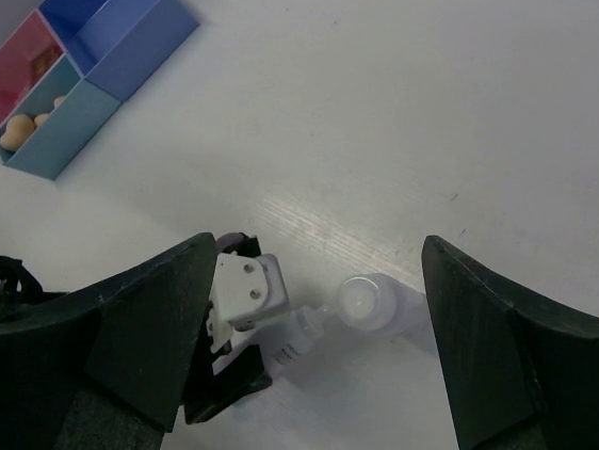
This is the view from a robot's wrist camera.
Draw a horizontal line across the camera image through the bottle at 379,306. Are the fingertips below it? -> no
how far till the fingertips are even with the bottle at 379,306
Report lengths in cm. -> approx. 3.0 cm
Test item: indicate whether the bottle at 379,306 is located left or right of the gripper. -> right
